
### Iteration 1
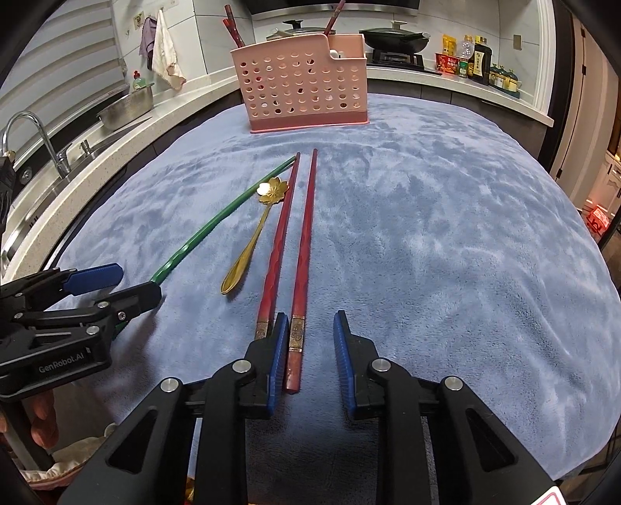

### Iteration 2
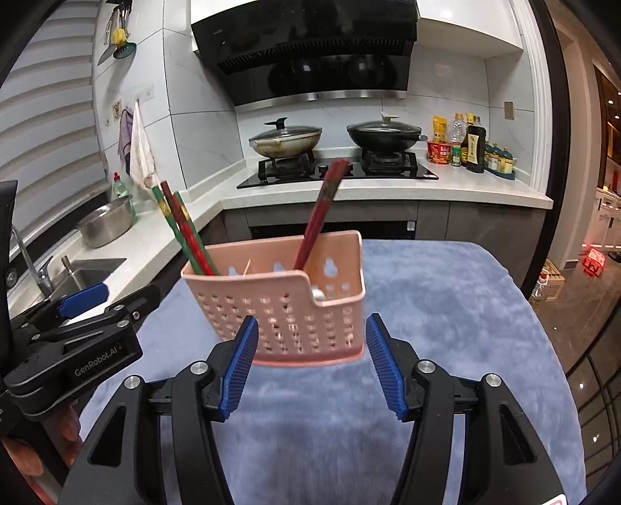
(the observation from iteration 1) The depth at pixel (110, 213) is 23 cm.
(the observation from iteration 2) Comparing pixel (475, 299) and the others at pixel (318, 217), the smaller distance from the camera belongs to the others at pixel (318, 217).
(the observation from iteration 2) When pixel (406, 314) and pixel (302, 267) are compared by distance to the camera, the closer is pixel (302, 267).
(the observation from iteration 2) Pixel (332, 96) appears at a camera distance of 98 cm.
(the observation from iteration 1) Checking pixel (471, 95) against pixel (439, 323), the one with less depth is pixel (439, 323).
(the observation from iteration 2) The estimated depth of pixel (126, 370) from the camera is 27 cm.
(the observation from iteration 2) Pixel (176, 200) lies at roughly 24 cm from the camera.
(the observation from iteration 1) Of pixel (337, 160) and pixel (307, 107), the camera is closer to pixel (337, 160).
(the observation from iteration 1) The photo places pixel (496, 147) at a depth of 24 cm.
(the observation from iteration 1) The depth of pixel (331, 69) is 24 cm.
